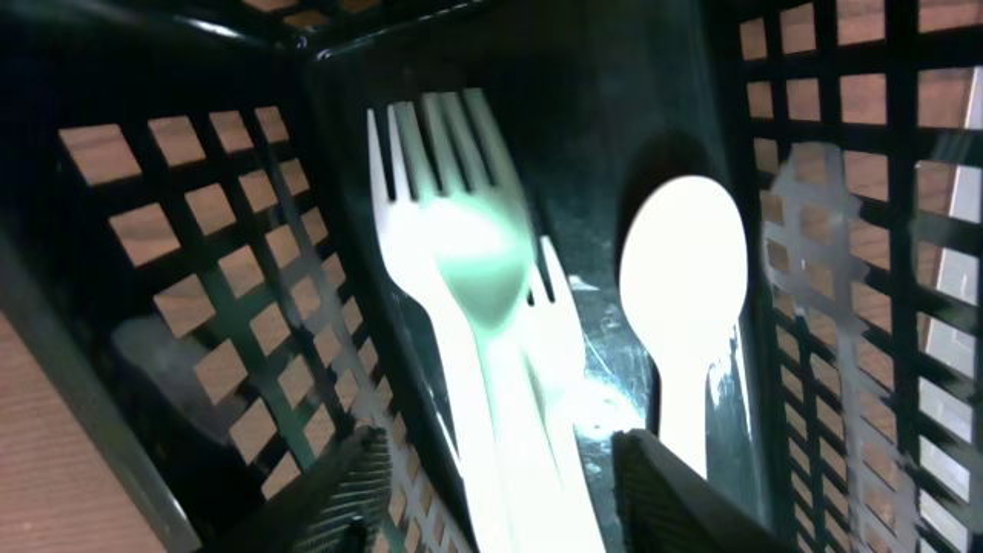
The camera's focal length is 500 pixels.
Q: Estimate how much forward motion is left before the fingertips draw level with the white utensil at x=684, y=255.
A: Approximately 0.054 metres.
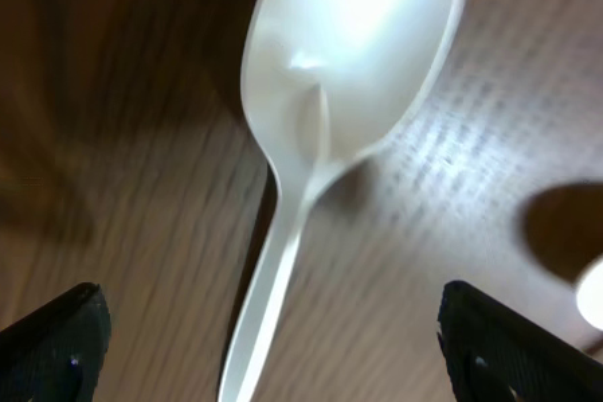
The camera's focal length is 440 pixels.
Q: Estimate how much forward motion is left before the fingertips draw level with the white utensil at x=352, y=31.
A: Approximately 0.022 metres.
